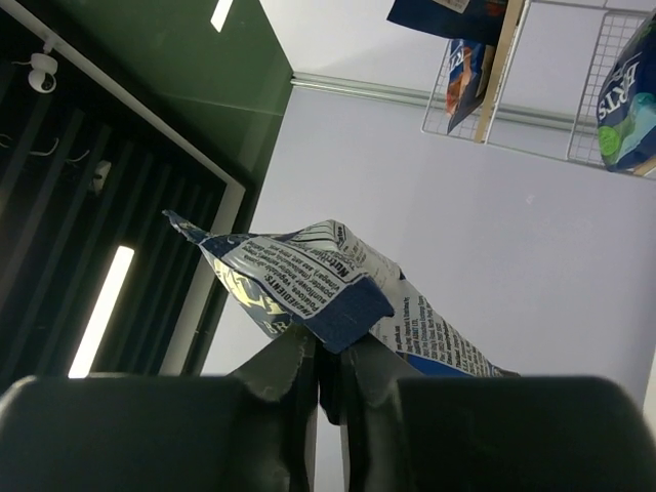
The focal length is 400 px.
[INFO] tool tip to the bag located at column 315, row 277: 3.4 cm
